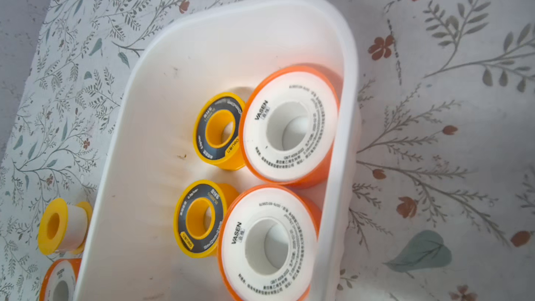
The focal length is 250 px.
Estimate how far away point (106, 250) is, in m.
0.170
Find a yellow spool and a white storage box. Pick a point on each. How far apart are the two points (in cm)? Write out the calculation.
Yellow spool: pixel (218, 149), depth ≈ 19.2 cm
White storage box: pixel (144, 293), depth ≈ 19.4 cm
Gap in the image plane ≈ 11.9 cm
Depth gap = 19.4 − 19.2 = 0.2 cm
Straight-line distance = √(gap in the image plane² + depth gap²) = √(11.9² + 0.2²) = 11.9 cm
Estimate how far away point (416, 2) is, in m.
0.162
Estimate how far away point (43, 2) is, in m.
0.499
